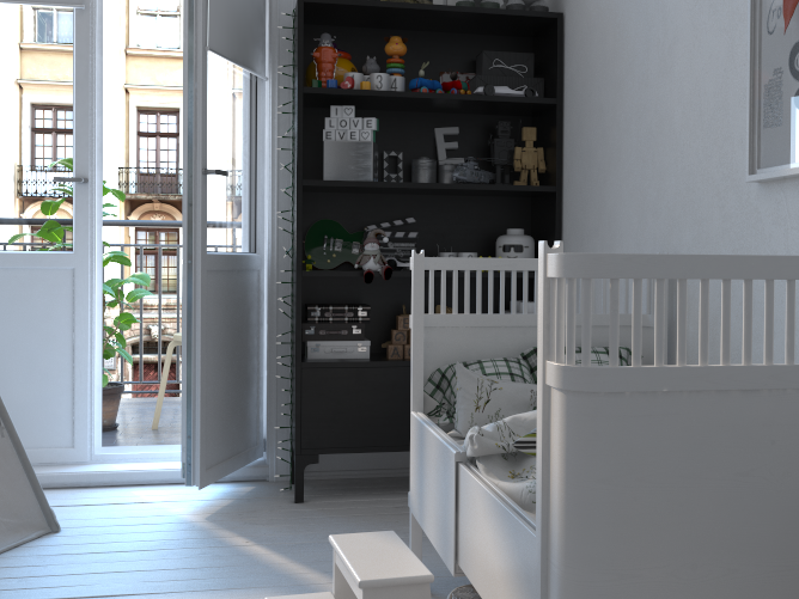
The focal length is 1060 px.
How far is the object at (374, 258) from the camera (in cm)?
355.6
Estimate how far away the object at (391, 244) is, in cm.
383.5
